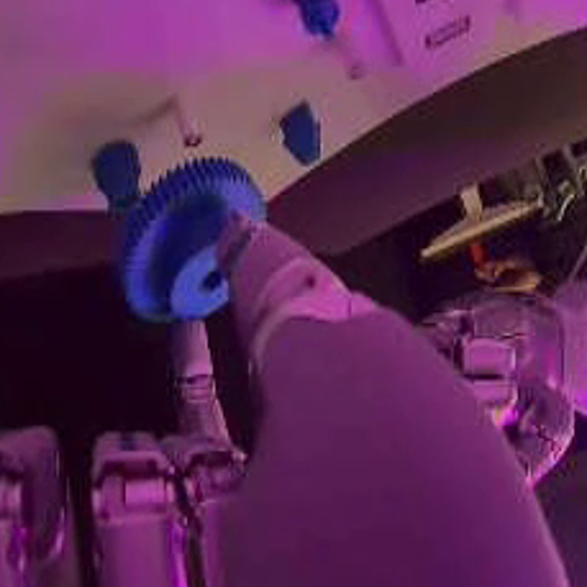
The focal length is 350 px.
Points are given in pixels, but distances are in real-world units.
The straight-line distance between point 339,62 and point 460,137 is 21.5 centimetres.
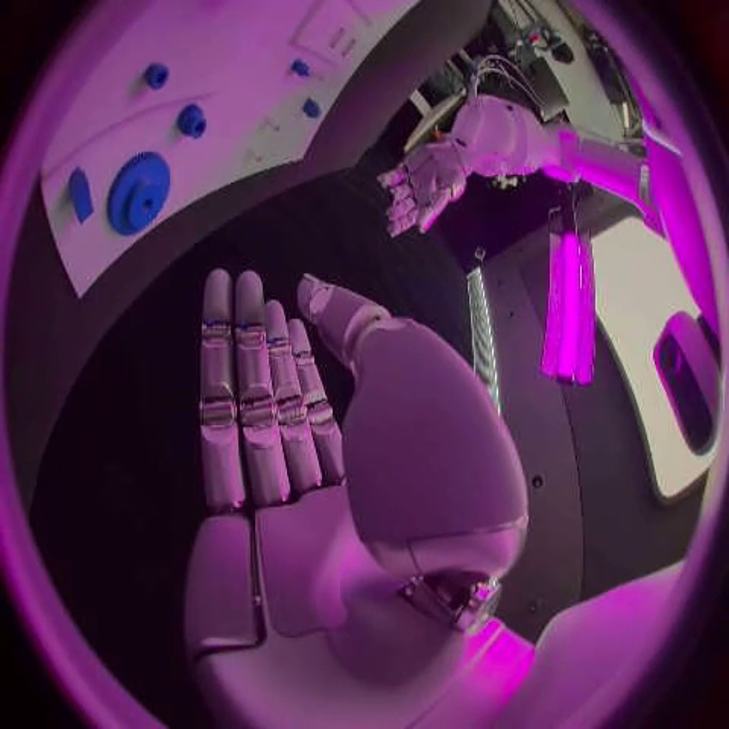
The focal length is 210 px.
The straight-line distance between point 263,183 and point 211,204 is 11.6 centimetres.
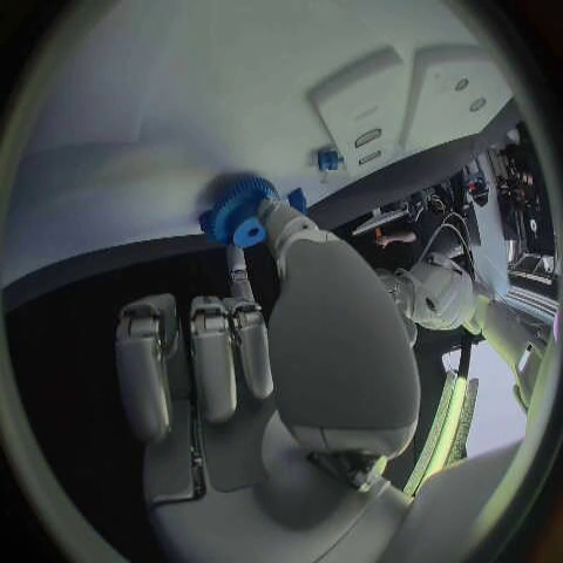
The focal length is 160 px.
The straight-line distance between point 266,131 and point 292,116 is 1.7 centimetres.
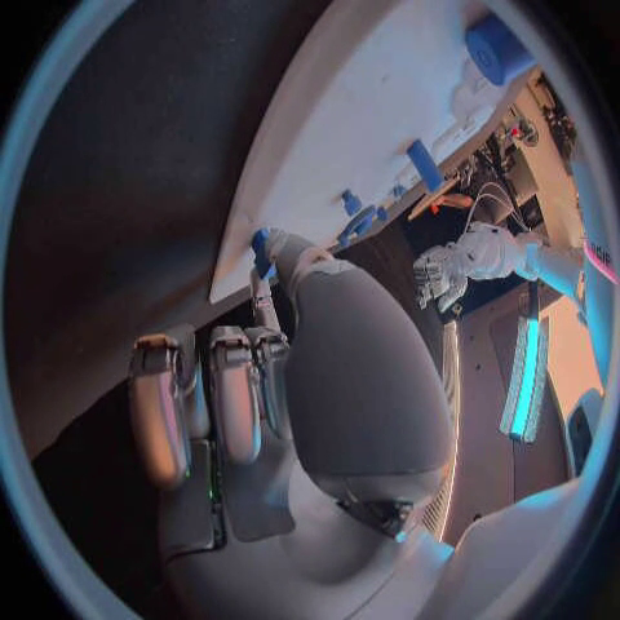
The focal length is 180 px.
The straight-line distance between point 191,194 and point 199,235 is 2.9 centimetres.
